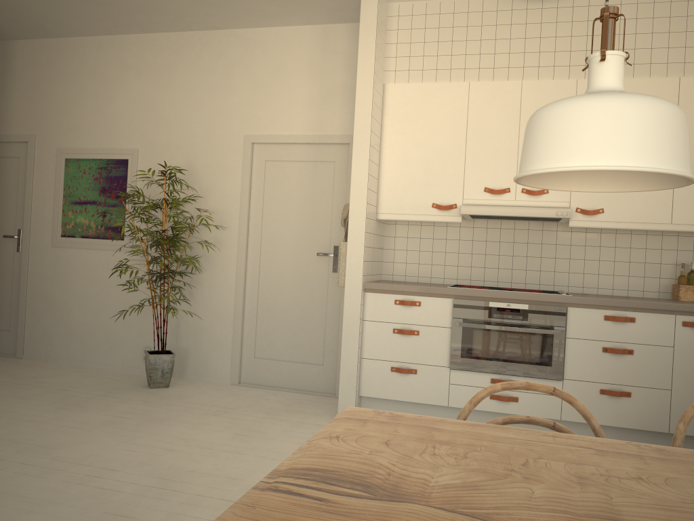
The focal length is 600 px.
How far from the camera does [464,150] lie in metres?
4.08

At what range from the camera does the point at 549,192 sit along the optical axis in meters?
3.93

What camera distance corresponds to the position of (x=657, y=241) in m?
4.06

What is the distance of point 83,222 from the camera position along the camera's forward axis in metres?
5.27

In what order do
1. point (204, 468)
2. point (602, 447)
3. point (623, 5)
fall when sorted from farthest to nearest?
point (623, 5) > point (204, 468) > point (602, 447)

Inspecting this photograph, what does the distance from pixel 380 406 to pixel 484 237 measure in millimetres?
1413

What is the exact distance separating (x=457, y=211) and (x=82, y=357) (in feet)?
11.5

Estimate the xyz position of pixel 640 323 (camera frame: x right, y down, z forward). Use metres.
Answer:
(1.74, 0.40, 3.57)

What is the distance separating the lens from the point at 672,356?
11.6ft

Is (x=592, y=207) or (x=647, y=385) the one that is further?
(x=592, y=207)

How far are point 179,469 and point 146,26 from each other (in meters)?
3.67

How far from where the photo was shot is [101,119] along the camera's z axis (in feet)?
17.2

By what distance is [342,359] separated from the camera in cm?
400

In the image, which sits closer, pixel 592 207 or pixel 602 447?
pixel 602 447

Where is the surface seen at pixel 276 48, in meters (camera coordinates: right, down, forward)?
(-0.56, -1.66, 4.82)

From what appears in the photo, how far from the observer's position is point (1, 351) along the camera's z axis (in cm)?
554

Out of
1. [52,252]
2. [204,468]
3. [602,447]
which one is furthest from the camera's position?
[52,252]

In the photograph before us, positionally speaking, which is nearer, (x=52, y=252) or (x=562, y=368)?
(x=562, y=368)

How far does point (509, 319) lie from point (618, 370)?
690mm

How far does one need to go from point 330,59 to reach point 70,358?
134 inches

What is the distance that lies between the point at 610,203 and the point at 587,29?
1141 mm

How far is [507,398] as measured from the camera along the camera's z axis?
375 centimetres

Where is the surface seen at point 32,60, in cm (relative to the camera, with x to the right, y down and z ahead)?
(-285, -177, 546)
